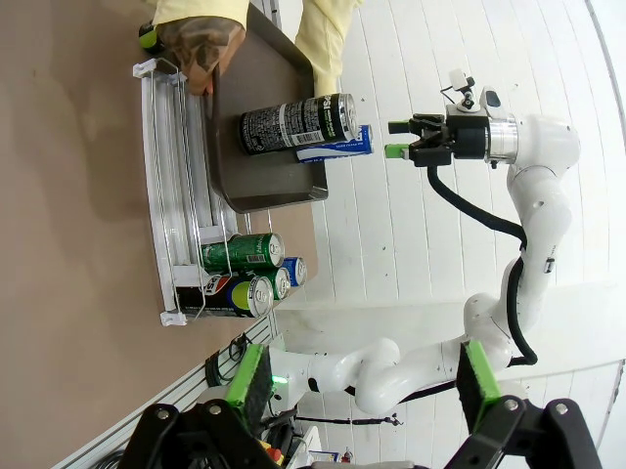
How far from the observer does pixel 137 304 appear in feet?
1.391

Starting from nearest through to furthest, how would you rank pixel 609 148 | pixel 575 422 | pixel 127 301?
pixel 575 422
pixel 127 301
pixel 609 148

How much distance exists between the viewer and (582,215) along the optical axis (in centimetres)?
104.1

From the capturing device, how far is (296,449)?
1.022 metres

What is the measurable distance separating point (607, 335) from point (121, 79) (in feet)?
5.919

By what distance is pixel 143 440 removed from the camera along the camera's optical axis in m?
0.082

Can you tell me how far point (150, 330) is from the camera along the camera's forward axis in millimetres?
439

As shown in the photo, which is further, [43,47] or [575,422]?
[43,47]

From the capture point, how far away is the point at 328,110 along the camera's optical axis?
15.59 inches

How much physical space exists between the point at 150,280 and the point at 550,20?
58.64 inches

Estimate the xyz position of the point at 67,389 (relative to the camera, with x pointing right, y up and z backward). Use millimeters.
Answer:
(-269, -165, -298)

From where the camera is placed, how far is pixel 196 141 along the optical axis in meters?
0.554

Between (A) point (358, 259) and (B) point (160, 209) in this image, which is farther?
(A) point (358, 259)

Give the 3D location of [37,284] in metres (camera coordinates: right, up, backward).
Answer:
(-0.283, -0.047, -0.285)

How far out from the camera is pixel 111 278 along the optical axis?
38.5 centimetres

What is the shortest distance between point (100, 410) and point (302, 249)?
2.392 feet

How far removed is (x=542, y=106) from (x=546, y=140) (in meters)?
0.773

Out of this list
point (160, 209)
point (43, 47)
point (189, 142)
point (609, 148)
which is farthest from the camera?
point (609, 148)

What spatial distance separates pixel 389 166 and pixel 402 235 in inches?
9.87

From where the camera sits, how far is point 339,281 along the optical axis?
133.7cm

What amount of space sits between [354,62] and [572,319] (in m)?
1.317

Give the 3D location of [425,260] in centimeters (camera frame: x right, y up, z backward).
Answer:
(41.1, -7.7, -123.8)

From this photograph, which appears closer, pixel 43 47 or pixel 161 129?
pixel 43 47
